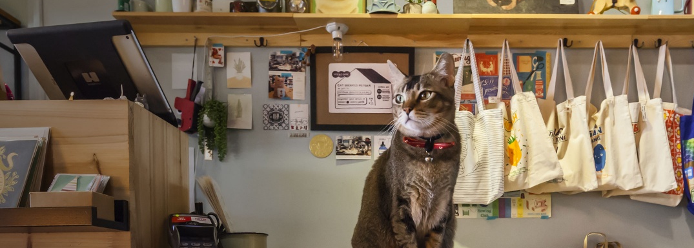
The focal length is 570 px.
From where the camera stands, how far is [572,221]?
7.67ft

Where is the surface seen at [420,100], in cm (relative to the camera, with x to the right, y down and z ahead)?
(16, -5, 123)

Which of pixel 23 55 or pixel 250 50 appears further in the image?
pixel 250 50

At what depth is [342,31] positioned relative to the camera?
225 cm

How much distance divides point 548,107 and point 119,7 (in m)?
1.74

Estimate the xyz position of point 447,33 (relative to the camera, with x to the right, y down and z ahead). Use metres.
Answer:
(0.41, -0.37, 2.36)

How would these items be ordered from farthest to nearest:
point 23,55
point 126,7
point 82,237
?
point 126,7 > point 23,55 > point 82,237

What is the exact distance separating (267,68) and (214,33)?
0.86 ft

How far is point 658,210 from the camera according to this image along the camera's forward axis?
237 centimetres

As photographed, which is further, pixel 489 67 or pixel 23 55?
pixel 489 67

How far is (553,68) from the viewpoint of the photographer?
2.37 metres

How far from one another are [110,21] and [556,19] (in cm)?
173

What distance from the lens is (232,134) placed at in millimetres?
2325

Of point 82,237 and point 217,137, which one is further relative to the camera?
point 217,137

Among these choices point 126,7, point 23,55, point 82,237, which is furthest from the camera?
point 126,7

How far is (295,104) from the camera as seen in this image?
234 centimetres

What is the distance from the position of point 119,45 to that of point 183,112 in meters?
1.10

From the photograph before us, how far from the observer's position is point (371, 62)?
7.75 feet

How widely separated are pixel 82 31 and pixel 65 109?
6.6 inches

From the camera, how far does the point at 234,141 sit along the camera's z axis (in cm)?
232

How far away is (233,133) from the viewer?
2327 mm

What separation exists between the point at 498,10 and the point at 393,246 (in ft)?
4.82

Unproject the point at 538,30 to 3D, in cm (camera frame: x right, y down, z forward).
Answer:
(78, -38, 235)
